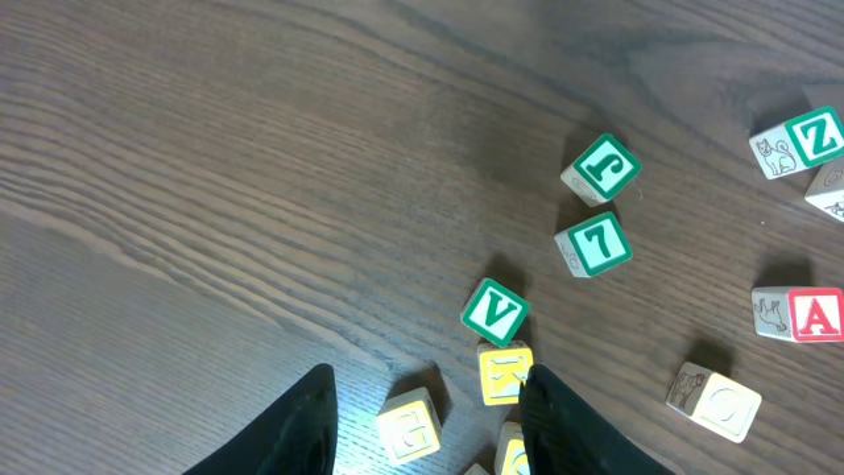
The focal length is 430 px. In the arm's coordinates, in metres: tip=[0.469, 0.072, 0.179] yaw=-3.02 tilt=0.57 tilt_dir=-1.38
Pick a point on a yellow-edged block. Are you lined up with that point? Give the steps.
Yellow-edged block: pixel (505, 363)
Spot straight below the gripper: (434, 322)
Offset right in the picture: about 0.042 m
Offset up in the picture: about -0.020 m
Picture right, in the arm's axes = (cos(yaw), sin(yaw)) = (cos(-3.02), sin(-3.02)) = (-0.993, -0.121)
Picture up, in the arm's axes = (-sin(yaw), cos(yaw)) = (0.121, -0.993)
Move = offset right * picture right + offset up * picture up = 0.042 * (-0.993, -0.121) + (-0.020) * (0.121, -0.993) = (-0.044, 0.015) m
New position = tip + move = (0.469, 0.072) + (-0.044, 0.015) = (0.425, 0.087) m
Length of the move = sqrt((-0.044)^2 + 0.015^2) = 0.046 m
Lined up (within 0.02 m)? 0.046 >= 0.02, so no
